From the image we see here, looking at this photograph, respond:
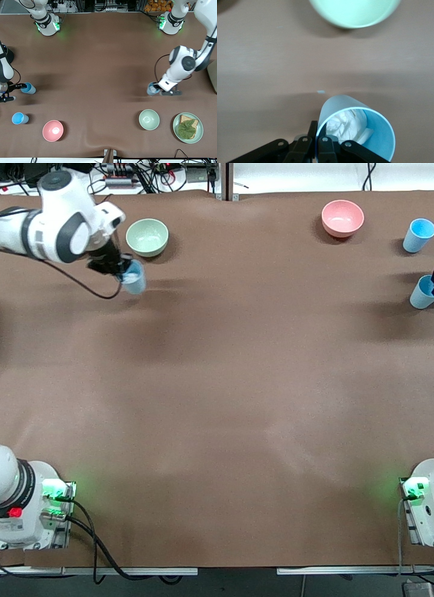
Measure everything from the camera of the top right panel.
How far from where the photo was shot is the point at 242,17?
233 mm

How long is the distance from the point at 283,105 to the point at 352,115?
12.7 cm

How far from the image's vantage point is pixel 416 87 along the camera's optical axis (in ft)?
0.90

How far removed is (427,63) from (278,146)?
0.30 metres

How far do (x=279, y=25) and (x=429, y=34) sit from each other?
284mm

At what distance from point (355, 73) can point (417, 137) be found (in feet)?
0.63

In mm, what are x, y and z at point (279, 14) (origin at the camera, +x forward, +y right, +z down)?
(238, -79, -116)

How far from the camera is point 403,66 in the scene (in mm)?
267

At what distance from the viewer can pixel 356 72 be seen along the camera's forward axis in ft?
0.85

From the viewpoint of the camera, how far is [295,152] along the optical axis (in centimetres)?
9.3

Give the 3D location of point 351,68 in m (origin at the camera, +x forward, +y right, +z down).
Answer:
(0.258, 0.048, -0.023)

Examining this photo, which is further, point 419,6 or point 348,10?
point 419,6

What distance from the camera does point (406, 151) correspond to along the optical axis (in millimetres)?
285

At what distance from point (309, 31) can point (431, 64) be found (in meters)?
0.25

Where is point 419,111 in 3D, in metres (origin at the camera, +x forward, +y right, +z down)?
(0.279, 0.193, 0.061)

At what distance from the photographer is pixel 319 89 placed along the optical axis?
0.841 feet

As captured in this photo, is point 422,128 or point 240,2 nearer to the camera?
point 240,2

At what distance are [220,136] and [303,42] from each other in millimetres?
225

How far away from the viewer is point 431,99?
0.917 feet

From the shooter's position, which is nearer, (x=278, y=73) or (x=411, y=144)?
(x=278, y=73)

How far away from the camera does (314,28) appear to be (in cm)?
24.5

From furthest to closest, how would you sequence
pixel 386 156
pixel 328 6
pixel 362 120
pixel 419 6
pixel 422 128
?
1. pixel 422 128
2. pixel 419 6
3. pixel 328 6
4. pixel 362 120
5. pixel 386 156

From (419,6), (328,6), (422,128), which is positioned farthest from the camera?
(422,128)
